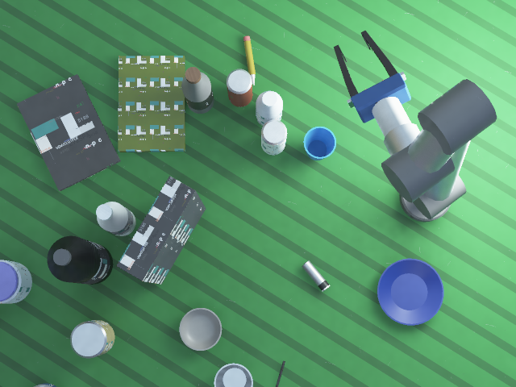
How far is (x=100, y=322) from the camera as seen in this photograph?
1.876 m

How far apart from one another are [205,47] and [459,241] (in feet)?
2.296

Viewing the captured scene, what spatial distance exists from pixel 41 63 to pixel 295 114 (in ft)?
1.876

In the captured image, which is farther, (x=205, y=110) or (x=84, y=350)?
(x=205, y=110)

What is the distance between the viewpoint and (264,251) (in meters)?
1.949

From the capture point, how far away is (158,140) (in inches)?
77.30

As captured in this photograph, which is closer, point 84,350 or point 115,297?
point 84,350

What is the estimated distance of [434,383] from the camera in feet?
6.288

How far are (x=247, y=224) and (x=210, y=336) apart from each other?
0.252 meters

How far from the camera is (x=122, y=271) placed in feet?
6.380

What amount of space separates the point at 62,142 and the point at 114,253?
268 millimetres

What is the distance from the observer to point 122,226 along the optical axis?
5.986ft

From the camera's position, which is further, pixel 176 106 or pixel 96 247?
pixel 176 106

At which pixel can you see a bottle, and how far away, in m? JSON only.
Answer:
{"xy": [268, 107], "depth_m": 1.840}

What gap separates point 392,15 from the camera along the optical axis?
2.010 metres

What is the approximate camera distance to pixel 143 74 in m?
1.980

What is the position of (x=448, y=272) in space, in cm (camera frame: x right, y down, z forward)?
(40.9, 17.0, 194.4)

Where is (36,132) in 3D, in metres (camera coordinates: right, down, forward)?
(-0.481, -0.132, 1.968)
